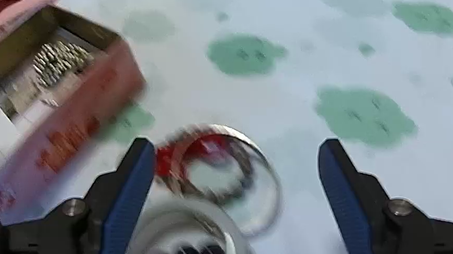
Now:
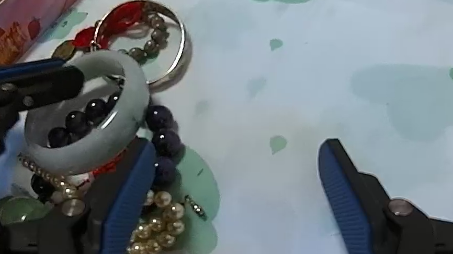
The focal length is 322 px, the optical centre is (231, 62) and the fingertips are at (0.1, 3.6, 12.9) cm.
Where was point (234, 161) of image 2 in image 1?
out of view
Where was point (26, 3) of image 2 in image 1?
[84, 102]
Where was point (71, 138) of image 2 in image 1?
out of view
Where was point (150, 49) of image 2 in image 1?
[238, 192]
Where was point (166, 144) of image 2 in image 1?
out of view
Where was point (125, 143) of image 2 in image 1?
out of view
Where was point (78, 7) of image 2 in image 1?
[141, 103]
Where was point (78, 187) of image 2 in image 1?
out of view
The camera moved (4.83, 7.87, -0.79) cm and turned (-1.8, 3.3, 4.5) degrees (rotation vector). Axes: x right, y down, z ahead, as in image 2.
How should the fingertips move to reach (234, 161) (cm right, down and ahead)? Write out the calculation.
In image 1: out of view, so can't triangulate
Estimated depth ≈ 13.3 cm
Right of the camera = (x - centre x) * depth / focal length = (234 - 231) * 13.3 / 322 = 0.1 cm
Down from the camera = (y - centre y) * depth / focal length = (161 - 62) * 13.3 / 322 = 4.1 cm
From the fingertips = (right, down, depth) - fingertips = (0.1, 4.1, 13.3) - (0.1, 3.6, 12.9) = (0.0, 0.5, 0.4) cm
Would the fingertips close on that exact spot? yes
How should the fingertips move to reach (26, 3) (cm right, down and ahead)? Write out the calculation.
In image 1: (84, 102)
Lens distortion: too large to triangulate
Estimated depth ≈ 21.7 cm
Right of the camera ≈ -16.5 cm
Down from the camera ≈ -4.8 cm
From the fingertips = (right, down, depth) - fingertips = (-16.5, -4.8, 21.7) - (0.1, 3.6, 12.9) = (-16.6, -8.4, 8.8) cm
Would the fingertips close on that exact spot? no
